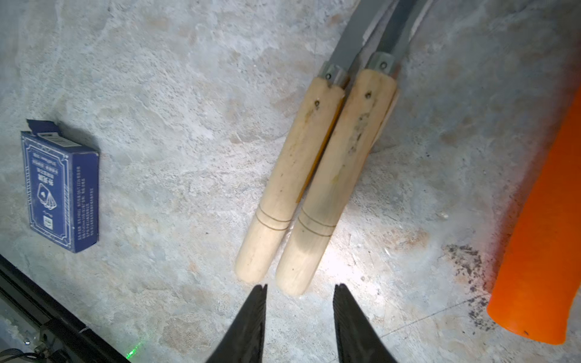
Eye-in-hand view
- Can you tell whether the wooden handle at (370, 103) is broader than 1 cm? Write 1 for yes and 0 for no.
= 1
- Give me a length estimate for the wooden handle at (370, 103). In cm, please. Round it.
= 13
- How much distance lies between the wooden handle at (370, 103) and the small dark-blue box at (61, 164), point to point (cm)? Round it.
= 24
- the depth at the small dark-blue box (cm)? Round it.
= 17
- In this picture, how far from the camera is the wooden handle at (370, 103) (cm)? Round it.
= 10
